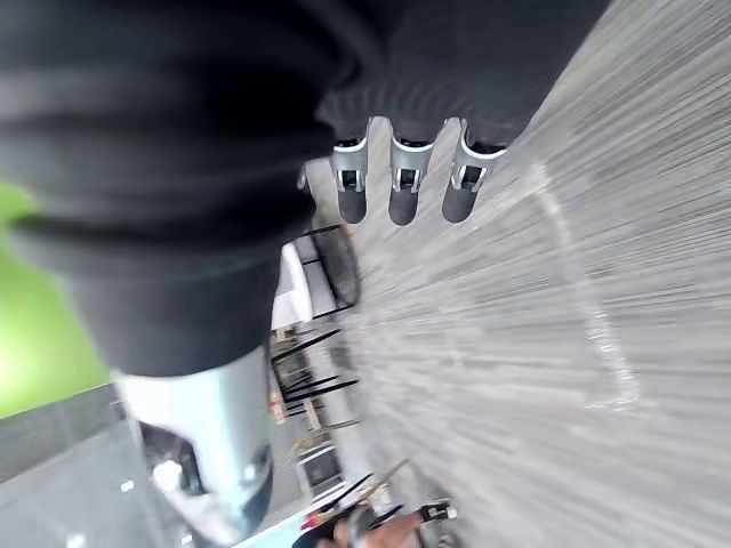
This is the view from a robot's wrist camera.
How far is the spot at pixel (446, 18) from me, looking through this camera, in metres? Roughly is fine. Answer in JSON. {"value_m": 0.07}
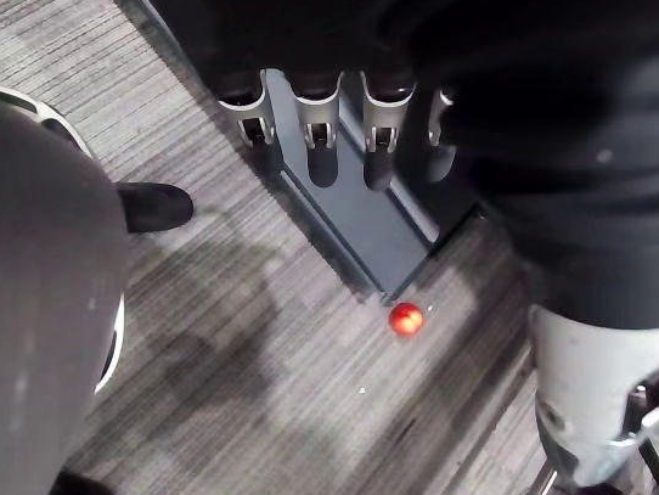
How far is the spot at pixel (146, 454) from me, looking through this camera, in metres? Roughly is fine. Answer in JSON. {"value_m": 0.55}
